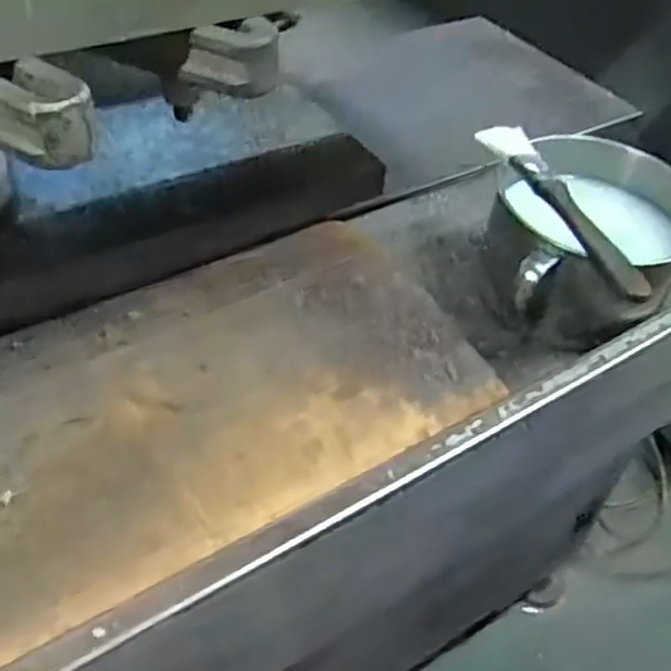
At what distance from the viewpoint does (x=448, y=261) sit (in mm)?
577

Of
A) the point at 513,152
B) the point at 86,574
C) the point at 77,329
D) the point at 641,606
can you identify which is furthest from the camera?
the point at 641,606

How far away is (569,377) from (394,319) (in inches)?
4.41

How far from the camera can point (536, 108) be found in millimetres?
784

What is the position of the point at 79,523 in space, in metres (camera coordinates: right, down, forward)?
(-0.125, 0.092, 0.394)

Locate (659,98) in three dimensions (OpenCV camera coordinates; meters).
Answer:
(0.398, -0.291, 0.967)

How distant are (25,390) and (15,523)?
0.07 meters

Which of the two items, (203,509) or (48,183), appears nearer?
(203,509)

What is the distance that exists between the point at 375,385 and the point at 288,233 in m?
0.14

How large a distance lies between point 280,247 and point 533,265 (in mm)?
169

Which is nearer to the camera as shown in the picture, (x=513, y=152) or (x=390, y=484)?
(x=390, y=484)

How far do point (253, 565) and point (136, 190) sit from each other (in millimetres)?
270

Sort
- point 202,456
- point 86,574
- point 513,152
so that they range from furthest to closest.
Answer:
1. point 513,152
2. point 202,456
3. point 86,574

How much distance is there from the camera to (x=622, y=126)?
0.79 meters

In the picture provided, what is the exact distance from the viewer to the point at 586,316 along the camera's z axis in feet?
1.68

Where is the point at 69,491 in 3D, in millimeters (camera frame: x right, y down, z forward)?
(-133, 78, 404)

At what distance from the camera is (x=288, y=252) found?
0.53 metres

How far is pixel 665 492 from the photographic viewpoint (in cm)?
151.5

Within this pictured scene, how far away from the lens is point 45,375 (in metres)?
0.44

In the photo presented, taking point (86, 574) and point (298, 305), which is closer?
point (86, 574)

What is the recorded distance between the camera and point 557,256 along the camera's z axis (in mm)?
470

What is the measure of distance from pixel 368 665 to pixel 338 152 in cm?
68.1

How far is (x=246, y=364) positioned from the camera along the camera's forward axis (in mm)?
459
